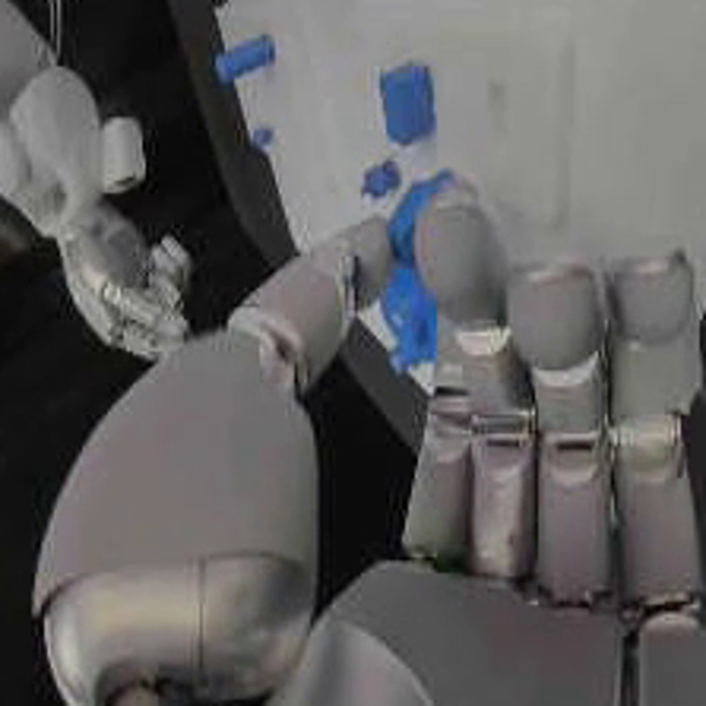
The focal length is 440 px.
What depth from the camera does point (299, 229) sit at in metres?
0.431

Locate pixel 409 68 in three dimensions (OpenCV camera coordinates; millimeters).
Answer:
(20, -86, 148)

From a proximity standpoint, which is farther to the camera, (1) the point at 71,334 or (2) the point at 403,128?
(1) the point at 71,334

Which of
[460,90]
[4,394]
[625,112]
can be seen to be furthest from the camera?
[4,394]

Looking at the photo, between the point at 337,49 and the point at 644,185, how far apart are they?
0.163 meters

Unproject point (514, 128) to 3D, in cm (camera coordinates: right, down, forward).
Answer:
(5.3, -6.0, 13.1)

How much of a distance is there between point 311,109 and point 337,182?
0.152 feet

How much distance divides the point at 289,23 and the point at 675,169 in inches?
8.63

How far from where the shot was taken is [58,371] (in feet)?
3.594

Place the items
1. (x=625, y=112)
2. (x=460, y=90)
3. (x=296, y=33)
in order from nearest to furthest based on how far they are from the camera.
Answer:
(x=625, y=112), (x=460, y=90), (x=296, y=33)

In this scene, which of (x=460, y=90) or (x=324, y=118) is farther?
(x=324, y=118)

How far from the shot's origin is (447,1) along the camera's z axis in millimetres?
130

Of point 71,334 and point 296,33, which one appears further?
point 71,334

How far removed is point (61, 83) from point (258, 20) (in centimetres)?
18.3

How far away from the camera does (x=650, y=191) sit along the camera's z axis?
10.6 centimetres

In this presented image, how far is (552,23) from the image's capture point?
0.105 meters

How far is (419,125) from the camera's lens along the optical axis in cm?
15.5

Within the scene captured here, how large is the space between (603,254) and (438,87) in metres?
0.080

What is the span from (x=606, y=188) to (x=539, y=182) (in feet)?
0.074

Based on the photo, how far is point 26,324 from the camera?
124.6 centimetres

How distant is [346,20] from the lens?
185 mm

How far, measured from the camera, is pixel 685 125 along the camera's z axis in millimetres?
88

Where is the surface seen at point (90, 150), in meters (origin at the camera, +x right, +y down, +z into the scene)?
(-0.229, -0.135, 0.321)
